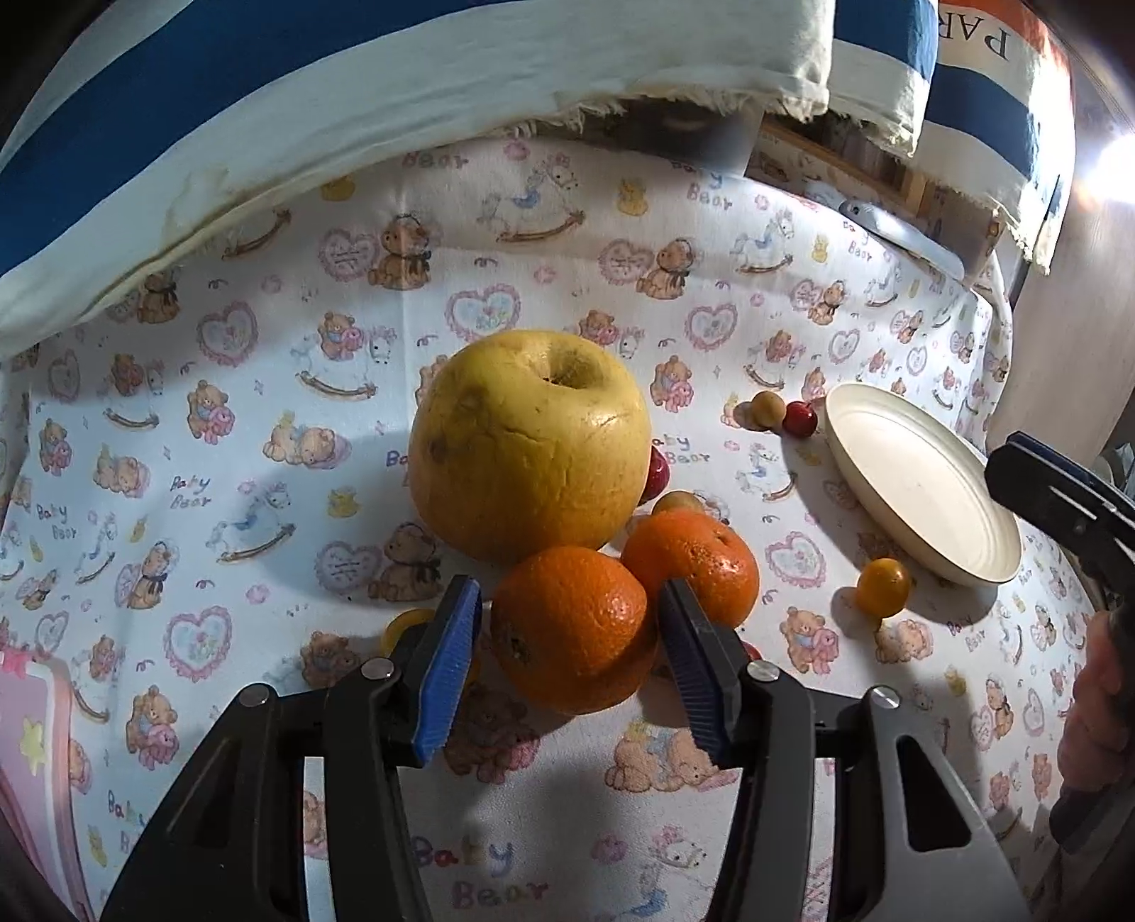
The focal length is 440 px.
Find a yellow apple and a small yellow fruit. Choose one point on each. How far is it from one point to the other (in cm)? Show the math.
Yellow apple: pixel (530, 440), depth ≈ 12.0 cm
Small yellow fruit: pixel (884, 581), depth ≈ 15.3 cm
Difference in the image plane ≈ 16.3 cm
Depth difference = 15.3 − 12.0 = 3.3 cm
Total distance = √(difference in the image plane² + depth difference²) = √(16.3² + 3.3²) = 16.6 cm
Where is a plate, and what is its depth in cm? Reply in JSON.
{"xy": [920, 481], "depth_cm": 23.8}
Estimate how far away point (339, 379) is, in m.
0.19
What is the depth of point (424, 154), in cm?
13.8
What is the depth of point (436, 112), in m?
0.08
